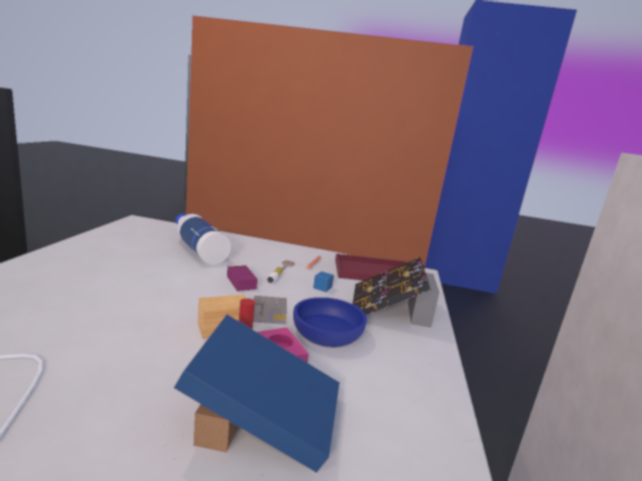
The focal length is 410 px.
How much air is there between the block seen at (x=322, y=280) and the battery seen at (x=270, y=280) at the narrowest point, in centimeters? around 6.7 centimetres
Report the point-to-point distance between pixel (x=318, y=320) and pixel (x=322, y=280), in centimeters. around 11.9 centimetres
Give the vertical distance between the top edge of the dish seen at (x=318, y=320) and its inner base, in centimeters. around 2.4 centimetres
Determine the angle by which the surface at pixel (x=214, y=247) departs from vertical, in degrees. around 0°
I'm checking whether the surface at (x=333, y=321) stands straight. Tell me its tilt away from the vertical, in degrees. around 89°
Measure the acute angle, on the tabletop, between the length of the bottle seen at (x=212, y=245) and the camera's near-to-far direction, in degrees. around 38°
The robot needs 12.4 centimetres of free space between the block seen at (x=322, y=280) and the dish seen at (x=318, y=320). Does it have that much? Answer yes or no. no
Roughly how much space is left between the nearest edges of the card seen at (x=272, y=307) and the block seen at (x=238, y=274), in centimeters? around 2.2 centimetres
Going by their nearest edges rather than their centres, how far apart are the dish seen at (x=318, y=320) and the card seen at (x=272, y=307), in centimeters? around 1.5 centimetres
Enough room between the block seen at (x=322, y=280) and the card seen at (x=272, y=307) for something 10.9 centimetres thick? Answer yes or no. no
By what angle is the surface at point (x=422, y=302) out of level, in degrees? around 90°
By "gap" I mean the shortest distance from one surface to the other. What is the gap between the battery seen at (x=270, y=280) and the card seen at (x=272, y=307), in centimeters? around 5.2 centimetres
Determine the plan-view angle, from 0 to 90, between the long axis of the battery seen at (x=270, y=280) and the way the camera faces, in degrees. around 11°
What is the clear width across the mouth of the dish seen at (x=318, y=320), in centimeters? around 9.6 centimetres
